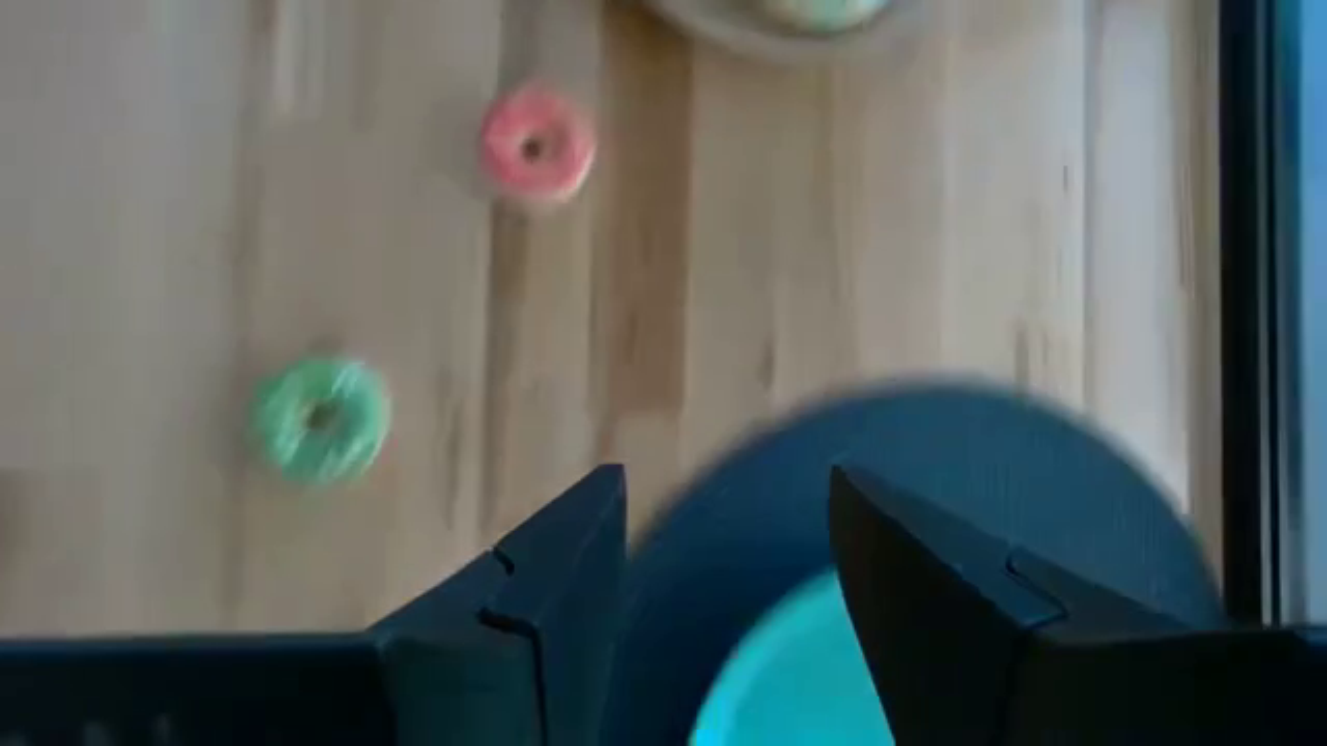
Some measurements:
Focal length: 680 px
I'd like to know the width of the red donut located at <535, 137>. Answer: 4.5 cm, roughly.
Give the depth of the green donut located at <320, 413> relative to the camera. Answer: It's 25.5 cm away.
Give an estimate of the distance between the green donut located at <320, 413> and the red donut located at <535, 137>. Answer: approx 13.9 cm
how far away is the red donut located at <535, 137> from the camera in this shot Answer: It's about 27.8 cm away.
